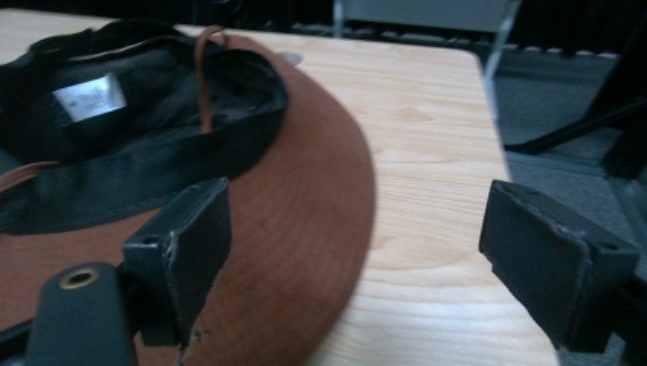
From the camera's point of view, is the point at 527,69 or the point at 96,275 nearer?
the point at 96,275

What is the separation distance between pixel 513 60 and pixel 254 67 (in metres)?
2.032

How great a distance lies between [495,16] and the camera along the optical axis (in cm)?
147.2

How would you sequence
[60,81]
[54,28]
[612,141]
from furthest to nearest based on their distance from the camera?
[612,141]
[54,28]
[60,81]

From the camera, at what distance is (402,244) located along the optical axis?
8.87 inches

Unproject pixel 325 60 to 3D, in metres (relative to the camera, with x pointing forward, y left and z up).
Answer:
(0.436, -0.004, 0.161)

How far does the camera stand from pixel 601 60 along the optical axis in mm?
1870

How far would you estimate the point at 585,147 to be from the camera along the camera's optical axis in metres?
1.245

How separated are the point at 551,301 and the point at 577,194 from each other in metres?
1.291

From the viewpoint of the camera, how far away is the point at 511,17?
1412 mm

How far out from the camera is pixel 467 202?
254mm

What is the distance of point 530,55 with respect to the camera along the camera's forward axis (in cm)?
190.5

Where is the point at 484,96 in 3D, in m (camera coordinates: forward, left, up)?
(0.368, -0.180, 0.096)

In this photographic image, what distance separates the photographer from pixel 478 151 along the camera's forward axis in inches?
11.71

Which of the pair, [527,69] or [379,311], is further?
[527,69]

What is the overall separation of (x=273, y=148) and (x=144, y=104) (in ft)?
0.451

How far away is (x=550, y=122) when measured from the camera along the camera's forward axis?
140.3cm

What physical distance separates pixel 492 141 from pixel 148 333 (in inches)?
12.54

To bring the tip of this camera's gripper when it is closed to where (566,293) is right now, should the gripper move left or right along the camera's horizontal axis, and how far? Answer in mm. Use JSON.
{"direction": "right", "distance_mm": 40}

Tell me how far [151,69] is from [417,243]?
254 millimetres

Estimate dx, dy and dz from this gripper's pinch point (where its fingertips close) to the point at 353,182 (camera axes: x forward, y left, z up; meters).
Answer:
(0.145, -0.015, 0.007)

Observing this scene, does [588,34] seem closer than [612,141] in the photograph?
No

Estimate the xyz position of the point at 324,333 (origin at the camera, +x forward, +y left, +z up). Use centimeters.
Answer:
(17.9, -0.1, -8.2)

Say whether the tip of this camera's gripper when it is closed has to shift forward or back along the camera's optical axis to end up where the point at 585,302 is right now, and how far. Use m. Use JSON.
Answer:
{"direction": "back", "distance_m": 0.049}

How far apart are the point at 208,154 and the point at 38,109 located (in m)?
0.164

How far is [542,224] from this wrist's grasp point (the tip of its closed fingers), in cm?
5.6

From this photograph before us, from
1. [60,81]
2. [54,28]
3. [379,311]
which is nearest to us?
[379,311]
